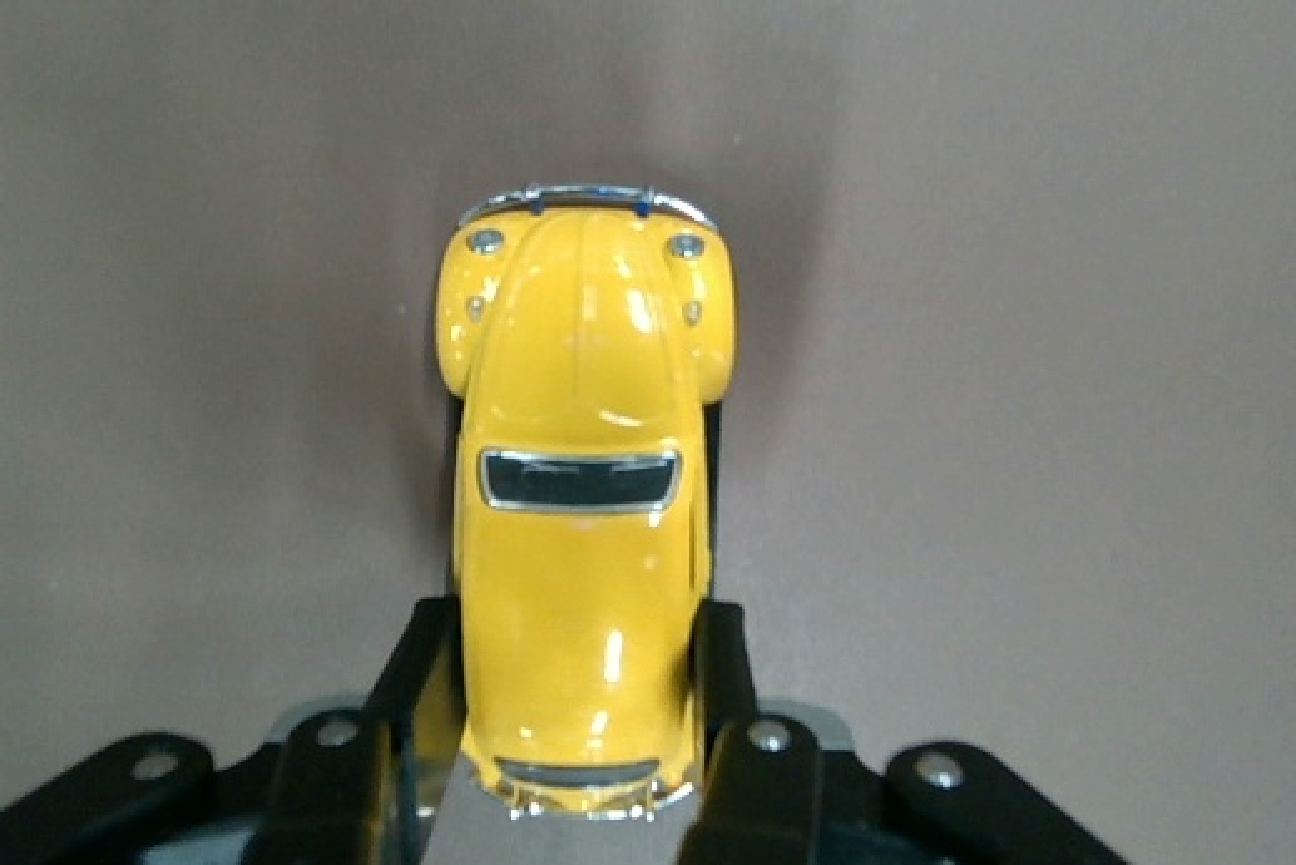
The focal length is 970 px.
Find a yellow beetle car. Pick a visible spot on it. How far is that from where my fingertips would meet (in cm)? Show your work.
Where the fingertips would meet: pixel (584, 658), depth ≈ 16.4 cm
Yellow beetle car: pixel (582, 294), depth ≈ 14.3 cm
Forward = object depth − fingertip depth = 14.3 − 16.4 = -2.1 cm
Right of the fingertips ≈ 0.1 cm
Down from the fingertips ≈ -6.1 cm
Straight-line distance = √(forward² + right² + down²) = √((-2.1)² + 0.1² + (-6.1)²) = 6.5 cm
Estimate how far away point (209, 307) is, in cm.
15.7
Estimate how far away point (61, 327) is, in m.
0.16
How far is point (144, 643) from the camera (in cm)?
16.6
